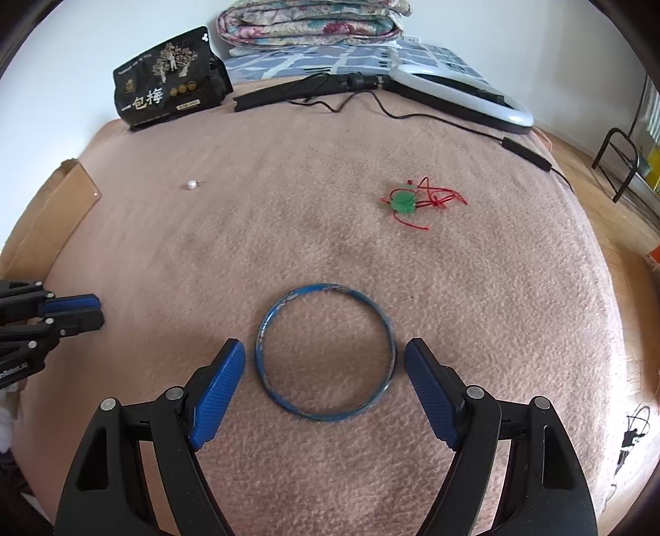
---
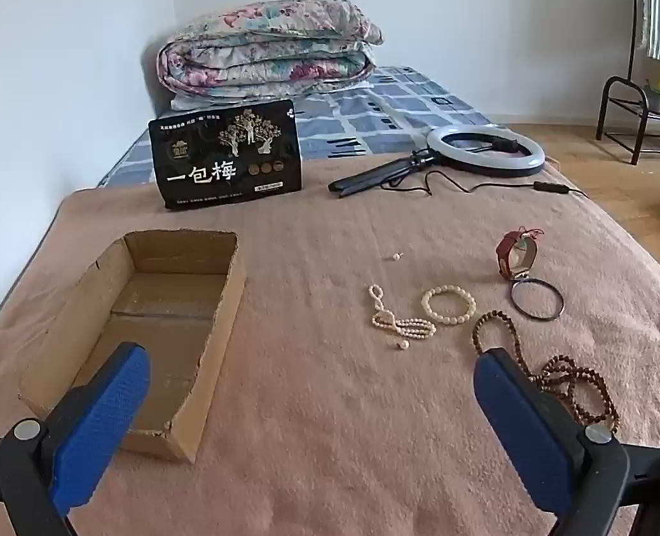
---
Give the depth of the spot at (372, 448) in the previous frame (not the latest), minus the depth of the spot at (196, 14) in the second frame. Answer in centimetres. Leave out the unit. -125.1
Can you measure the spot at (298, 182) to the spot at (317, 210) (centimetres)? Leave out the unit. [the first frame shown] 3.6
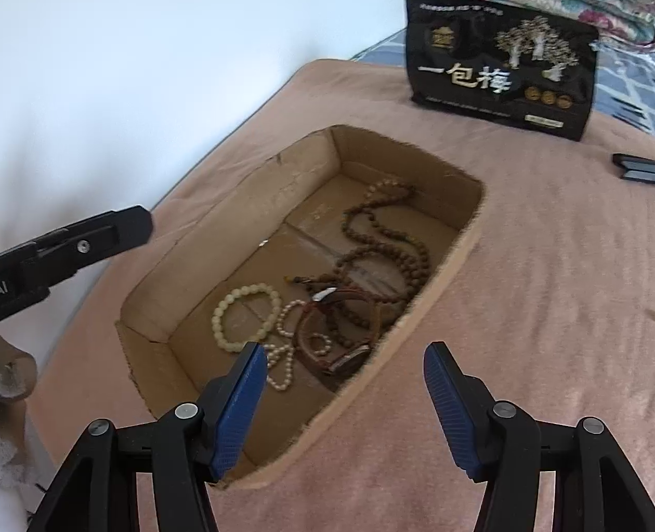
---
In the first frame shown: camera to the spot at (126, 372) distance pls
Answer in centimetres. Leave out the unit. 11.5
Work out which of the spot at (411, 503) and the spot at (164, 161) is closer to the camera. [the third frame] spot at (411, 503)
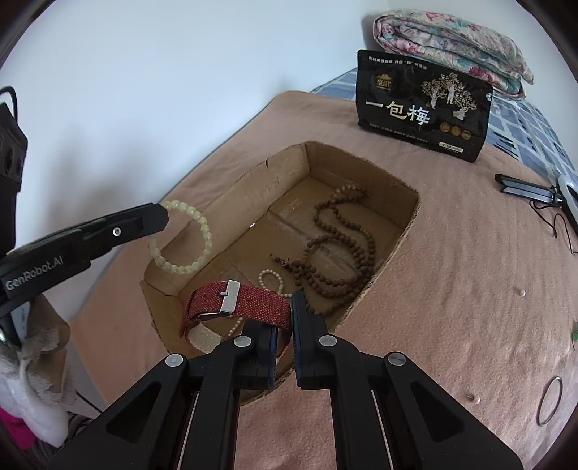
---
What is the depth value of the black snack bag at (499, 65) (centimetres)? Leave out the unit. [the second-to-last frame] 27.3
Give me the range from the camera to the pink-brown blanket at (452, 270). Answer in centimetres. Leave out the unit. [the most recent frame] 19.3
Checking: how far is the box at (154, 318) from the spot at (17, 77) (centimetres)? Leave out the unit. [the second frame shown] 50.9
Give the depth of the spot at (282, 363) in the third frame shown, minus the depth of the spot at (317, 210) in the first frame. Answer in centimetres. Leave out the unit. 5.3
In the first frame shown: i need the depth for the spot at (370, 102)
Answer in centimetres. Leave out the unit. 26.9
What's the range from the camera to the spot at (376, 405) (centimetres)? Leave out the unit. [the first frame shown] 10.4
